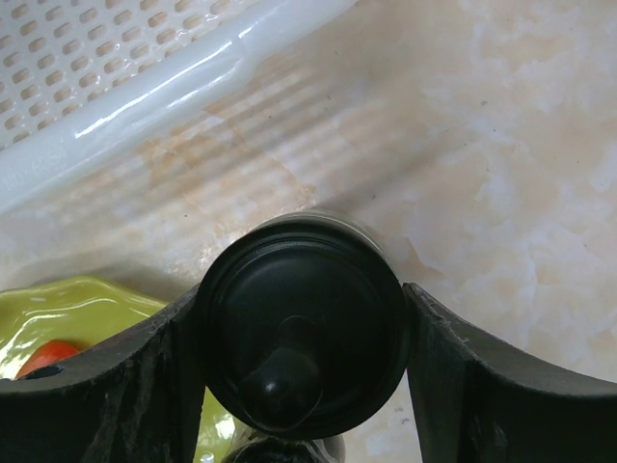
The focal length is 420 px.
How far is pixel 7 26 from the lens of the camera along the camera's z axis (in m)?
0.222

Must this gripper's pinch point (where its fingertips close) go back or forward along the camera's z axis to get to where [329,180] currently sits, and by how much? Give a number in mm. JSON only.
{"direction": "forward", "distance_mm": 70}

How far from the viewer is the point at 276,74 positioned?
0.217 meters

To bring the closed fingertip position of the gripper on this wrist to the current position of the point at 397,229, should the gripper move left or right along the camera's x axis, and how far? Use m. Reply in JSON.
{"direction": "right", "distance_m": 0.046}

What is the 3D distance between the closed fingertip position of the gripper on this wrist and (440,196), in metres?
0.102

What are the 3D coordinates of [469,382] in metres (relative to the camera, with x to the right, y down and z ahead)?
(0.032, 0.030, 0.080)

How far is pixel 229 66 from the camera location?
113 mm

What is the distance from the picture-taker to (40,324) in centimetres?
22.8

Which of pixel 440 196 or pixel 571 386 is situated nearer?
pixel 571 386

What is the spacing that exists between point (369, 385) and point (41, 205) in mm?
212

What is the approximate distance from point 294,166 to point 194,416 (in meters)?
0.137

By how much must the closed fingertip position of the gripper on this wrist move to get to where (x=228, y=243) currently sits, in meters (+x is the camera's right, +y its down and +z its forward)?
(-0.043, -0.015, 0.077)

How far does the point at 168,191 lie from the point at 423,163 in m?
0.136

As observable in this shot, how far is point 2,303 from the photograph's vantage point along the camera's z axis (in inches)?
8.54

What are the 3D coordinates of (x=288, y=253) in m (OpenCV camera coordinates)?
(-0.005, 0.006, 0.113)

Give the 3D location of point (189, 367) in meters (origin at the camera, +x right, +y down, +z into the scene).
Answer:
(-0.031, 0.036, 0.110)

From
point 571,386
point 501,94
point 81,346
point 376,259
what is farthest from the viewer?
point 81,346

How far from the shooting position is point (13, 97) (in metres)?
0.225

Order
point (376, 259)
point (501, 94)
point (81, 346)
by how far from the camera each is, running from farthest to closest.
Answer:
point (81, 346)
point (501, 94)
point (376, 259)

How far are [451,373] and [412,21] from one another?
0.183m

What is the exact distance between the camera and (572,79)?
20.4 cm

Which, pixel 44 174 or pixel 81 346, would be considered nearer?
pixel 44 174

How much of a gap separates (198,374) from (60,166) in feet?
0.232

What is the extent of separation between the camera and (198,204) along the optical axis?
0.226m

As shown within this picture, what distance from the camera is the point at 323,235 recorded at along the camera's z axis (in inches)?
4.46

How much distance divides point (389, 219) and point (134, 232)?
0.454ft

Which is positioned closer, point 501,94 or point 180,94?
point 180,94
